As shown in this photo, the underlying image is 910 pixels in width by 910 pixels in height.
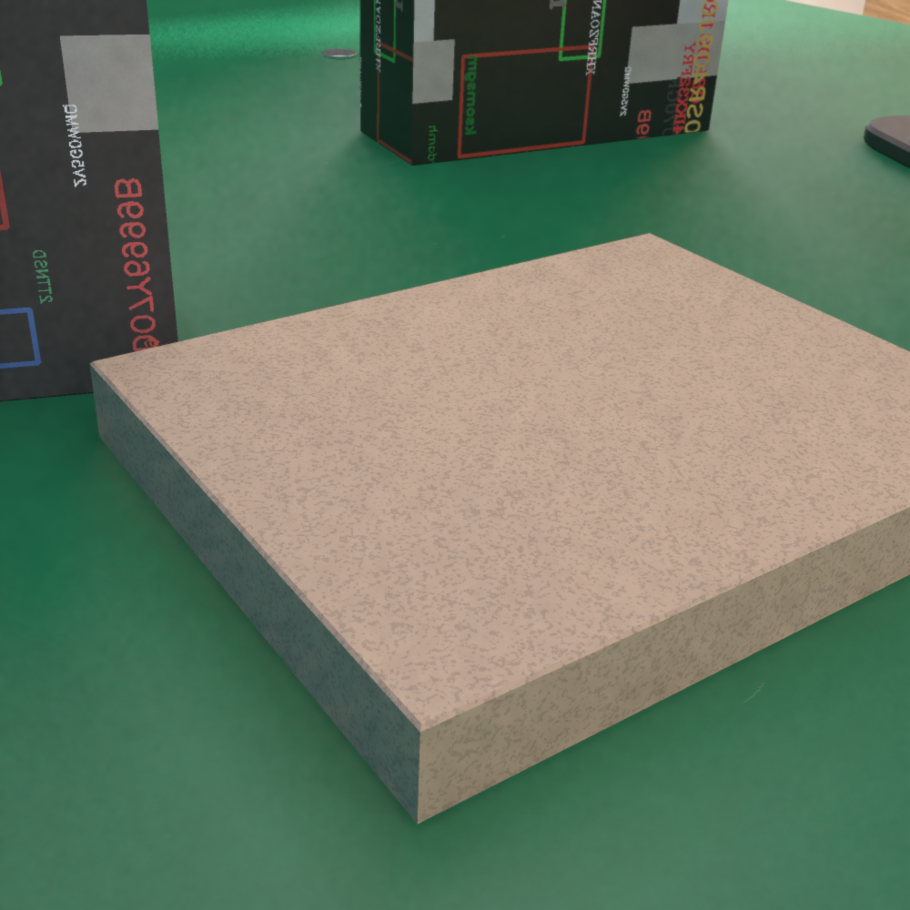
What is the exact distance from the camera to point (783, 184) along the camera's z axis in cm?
53.3

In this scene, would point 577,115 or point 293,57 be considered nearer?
point 577,115

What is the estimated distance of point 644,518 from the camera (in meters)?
0.250

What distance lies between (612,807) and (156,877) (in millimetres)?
81

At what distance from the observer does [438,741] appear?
198 mm

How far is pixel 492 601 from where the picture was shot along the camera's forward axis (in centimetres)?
22.4

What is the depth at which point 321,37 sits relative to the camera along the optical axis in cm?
76.4

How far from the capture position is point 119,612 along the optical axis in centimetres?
25.3

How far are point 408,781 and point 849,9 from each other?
14.376ft

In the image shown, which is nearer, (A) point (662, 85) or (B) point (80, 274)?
(B) point (80, 274)

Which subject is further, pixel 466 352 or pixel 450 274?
pixel 450 274

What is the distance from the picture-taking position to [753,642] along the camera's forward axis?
246mm

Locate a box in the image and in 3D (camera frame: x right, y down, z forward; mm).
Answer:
(525, 493), at (16, 9, 257)

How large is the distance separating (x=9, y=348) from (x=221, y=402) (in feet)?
0.254

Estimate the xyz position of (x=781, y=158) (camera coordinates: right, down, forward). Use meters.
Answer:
(0.159, -0.144, 0.567)

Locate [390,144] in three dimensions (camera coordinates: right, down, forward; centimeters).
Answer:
(-3.0, -14.7, 54.9)

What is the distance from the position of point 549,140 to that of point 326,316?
0.879 feet

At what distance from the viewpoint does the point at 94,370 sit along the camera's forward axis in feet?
0.990
